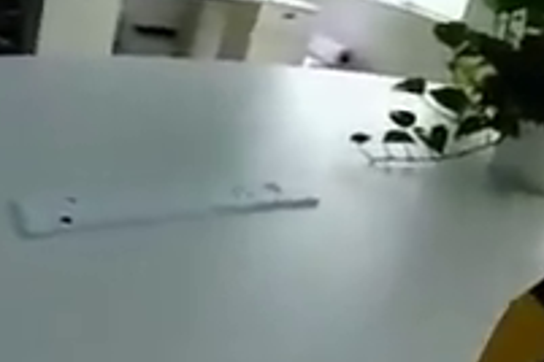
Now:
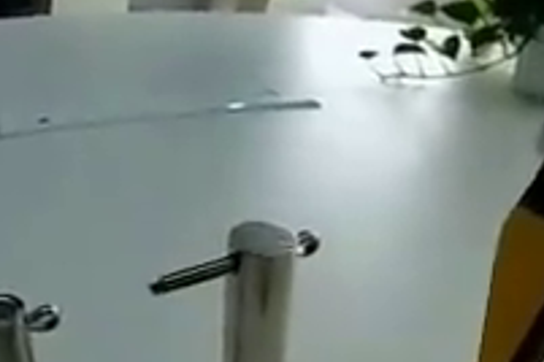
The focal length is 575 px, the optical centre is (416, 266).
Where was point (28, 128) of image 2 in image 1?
[48, 228]
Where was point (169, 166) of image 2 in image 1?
[191, 283]
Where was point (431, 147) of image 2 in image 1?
[418, 255]
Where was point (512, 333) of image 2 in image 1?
moved
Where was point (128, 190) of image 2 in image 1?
[160, 313]
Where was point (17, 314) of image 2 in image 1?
out of view
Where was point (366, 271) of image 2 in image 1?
out of view
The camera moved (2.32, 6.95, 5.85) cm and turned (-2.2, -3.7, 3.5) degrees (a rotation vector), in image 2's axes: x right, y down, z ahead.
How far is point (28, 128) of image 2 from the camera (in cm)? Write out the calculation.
In image 1: (48, 228)
Lens distortion: too large to triangulate
Depth by eye ≈ 33.7 cm
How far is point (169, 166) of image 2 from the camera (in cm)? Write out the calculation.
In image 1: (191, 283)
Lens distortion: too large to triangulate
Depth by eye ≈ 33.4 cm
